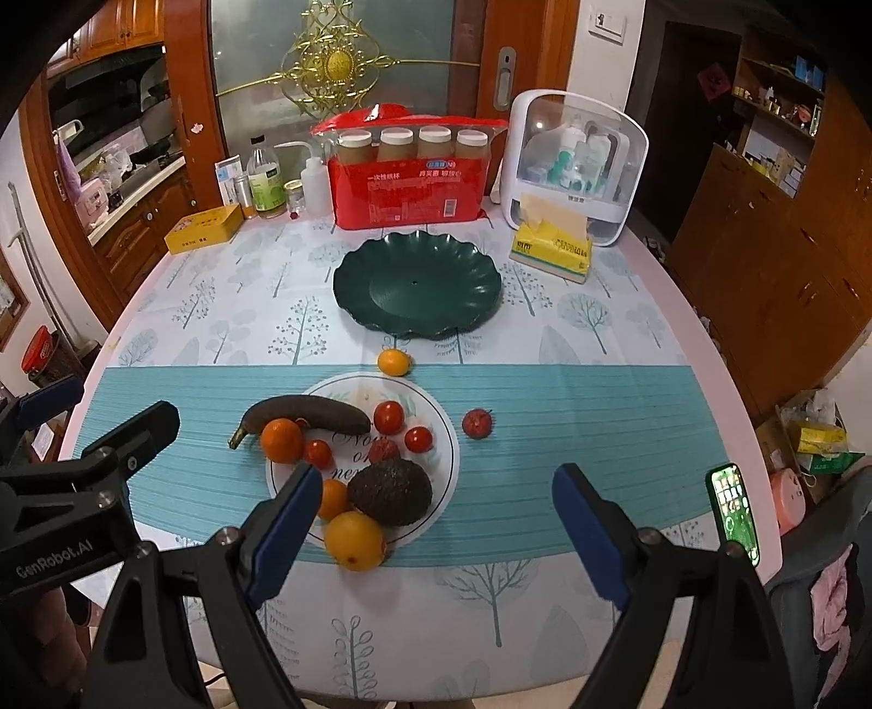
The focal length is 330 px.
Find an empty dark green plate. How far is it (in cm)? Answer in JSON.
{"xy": [417, 287], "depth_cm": 47.2}
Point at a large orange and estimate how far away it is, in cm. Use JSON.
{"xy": [355, 540], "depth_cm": 23.5}
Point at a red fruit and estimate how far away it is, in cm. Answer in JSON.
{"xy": [477, 423], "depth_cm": 32.8}
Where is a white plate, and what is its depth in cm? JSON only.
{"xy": [444, 437], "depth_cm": 34.5}
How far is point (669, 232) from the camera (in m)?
2.02
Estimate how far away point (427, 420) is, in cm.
35.4
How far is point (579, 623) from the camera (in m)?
0.23
